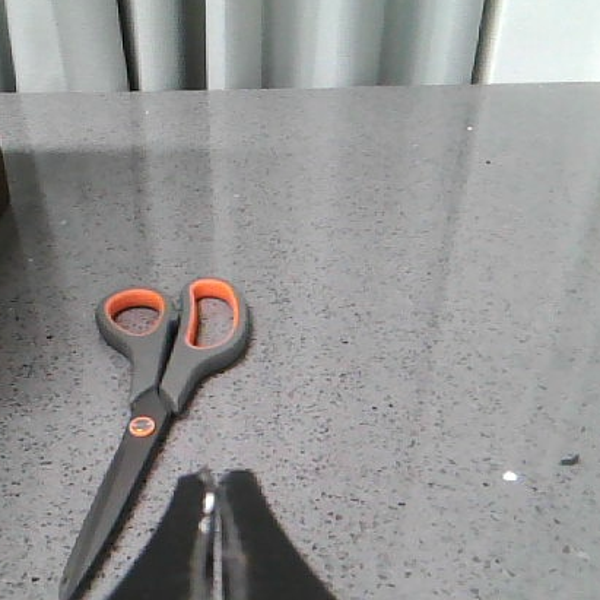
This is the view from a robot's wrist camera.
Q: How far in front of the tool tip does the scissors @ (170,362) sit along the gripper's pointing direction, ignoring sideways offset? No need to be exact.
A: Still 8 inches.
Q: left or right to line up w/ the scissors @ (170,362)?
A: Confirmed: left.
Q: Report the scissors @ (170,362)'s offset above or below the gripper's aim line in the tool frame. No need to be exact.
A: Move 2 inches down.
